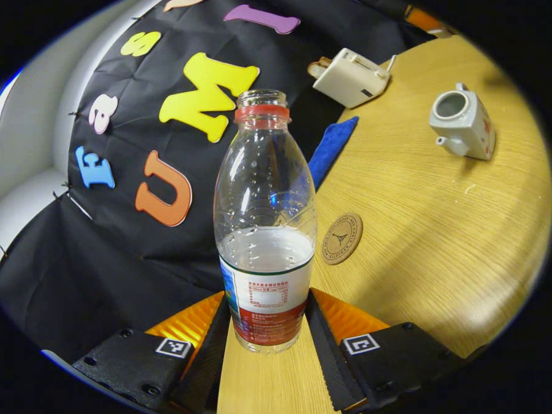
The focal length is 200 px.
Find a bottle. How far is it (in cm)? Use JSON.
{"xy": [263, 203], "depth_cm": 9.7}
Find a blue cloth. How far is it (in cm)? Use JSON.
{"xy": [340, 129], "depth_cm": 47.6}
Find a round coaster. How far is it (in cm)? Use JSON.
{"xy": [340, 243], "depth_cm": 28.2}
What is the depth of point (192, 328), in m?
0.089
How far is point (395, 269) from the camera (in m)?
0.166
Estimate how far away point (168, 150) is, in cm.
60.2
